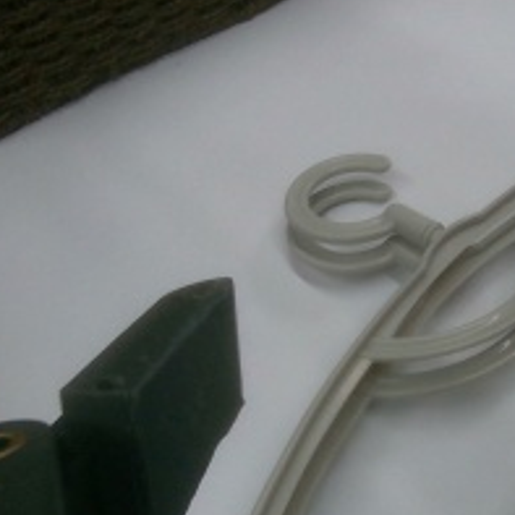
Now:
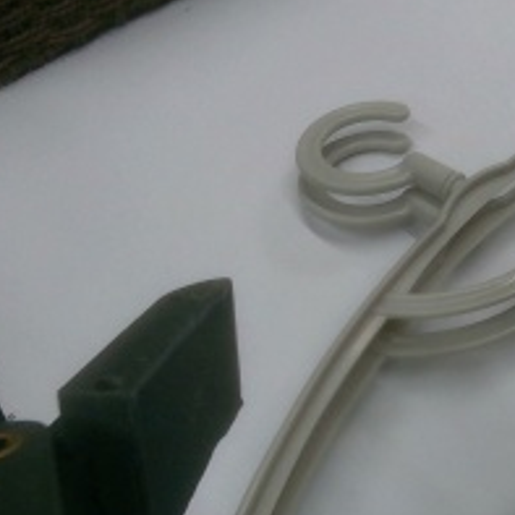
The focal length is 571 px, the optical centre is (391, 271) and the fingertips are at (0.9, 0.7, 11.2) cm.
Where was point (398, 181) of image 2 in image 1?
[381, 230]
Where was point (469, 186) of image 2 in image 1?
[447, 235]
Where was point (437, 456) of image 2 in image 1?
[423, 490]
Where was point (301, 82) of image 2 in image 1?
[289, 134]
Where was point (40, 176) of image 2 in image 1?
[37, 225]
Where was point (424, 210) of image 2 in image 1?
[406, 257]
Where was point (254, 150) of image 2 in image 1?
[244, 200]
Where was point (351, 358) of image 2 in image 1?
[339, 399]
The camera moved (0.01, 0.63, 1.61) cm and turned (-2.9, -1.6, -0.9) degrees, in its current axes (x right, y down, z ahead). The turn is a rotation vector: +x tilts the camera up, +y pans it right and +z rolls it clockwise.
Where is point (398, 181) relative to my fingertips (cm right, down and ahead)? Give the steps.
Match in image 1: (381, 230)
Lens distortion: small
Without the rotation = (381, 230) rotated by (2.9, 1.6, 0.9) degrees = (398, 201)
Shift in y = 201 - 181 = 20 px
Pixels from centre = 201 - 271 = -70 px
Depth = (focal length · move down - pixels from centre · move ahead) / shift = (571 · 0.63 - (-70) · 1.61) / 20 = (359.73 - (-112.7)) / 20 = 472.43 / 20 = 23.6 cm
Right of the camera = (x - centre x) · depth / focal length = (398 - 391) · 23.6 / 571 = 0.3 cm
Down from the camera = (y - centre y) · depth / focal length = (181 - 271) · 23.6 / 571 = -3.7 cm
Offset = (right, down, depth) - fingertips = (0.3, -3.7, 23.6) - (0.9, 0.7, 11.2) = (-0.6, -4.4, 12.4) cm
Between the fingers? no
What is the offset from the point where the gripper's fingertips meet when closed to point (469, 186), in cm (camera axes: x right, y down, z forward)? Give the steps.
Match in image 1: (447, 235)
Lens distortion: small
Without the rotation = (447, 235) rotated by (2.9, 1.6, 0.9) degrees = (464, 207)
Shift in y = 207 - 186 = 21 px
Pixels from centre = 207 - 271 = -64 px
Depth = (focal length · move down - pixels from centre · move ahead) / shift = (571 · 0.63 - (-64) · 1.61) / 21 = (359.73 - (-103.04)) / 21 = 462.77 / 21 = 22.0 cm
Right of the camera = (x - centre x) · depth / focal length = (469 - 391) · 22.0 / 571 = 3.0 cm
Down from the camera = (y - centre y) · depth / focal length = (186 - 271) · 22.0 / 571 = -3.3 cm
Offset = (right, down, depth) - fingertips = (3.0, -3.3, 22.0) - (0.9, 0.7, 11.2) = (2.1, -4.0, 10.8) cm
Between the fingers? no
